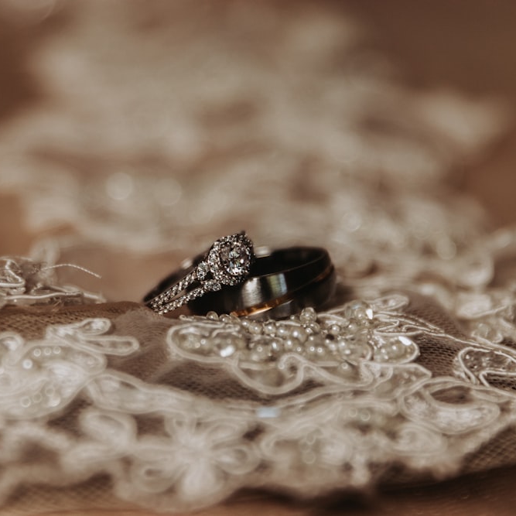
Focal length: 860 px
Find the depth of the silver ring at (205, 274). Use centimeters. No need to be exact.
11 cm

